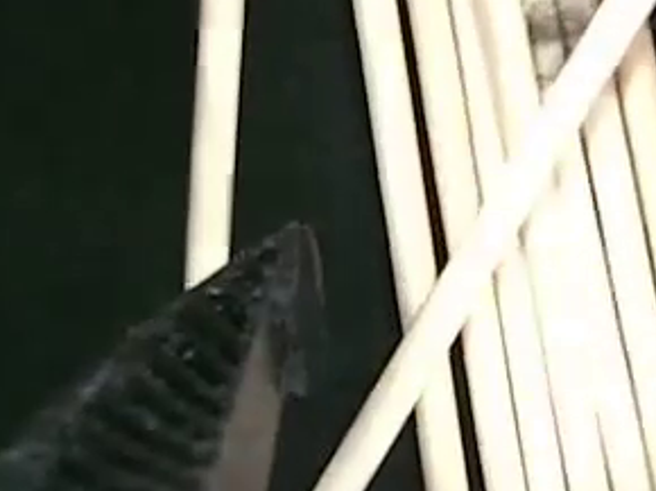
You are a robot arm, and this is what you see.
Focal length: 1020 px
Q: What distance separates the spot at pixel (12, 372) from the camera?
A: ~15 cm
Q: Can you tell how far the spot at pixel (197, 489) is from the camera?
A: ~9 cm
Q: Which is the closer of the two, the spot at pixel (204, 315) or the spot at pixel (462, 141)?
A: The spot at pixel (204, 315)
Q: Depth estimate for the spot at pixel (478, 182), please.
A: ~14 cm
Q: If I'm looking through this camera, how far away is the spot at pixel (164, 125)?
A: ~14 cm
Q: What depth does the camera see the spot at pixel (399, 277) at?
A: ~15 cm
